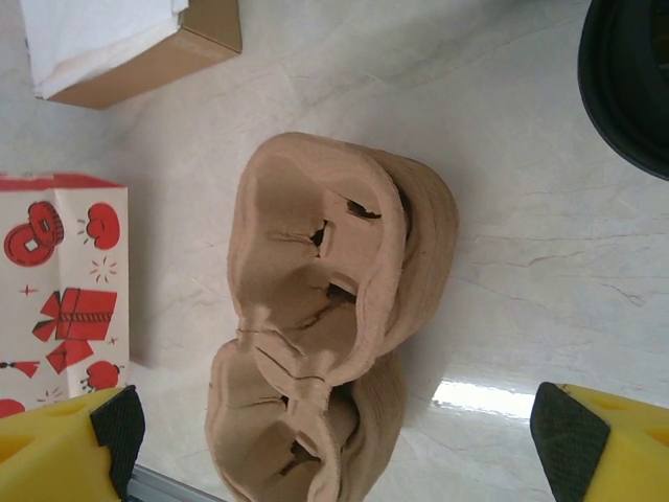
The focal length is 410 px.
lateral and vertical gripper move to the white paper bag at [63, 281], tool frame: 0.240 metres left, 0.111 metres down.
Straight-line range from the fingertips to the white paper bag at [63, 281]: 0.361 metres.
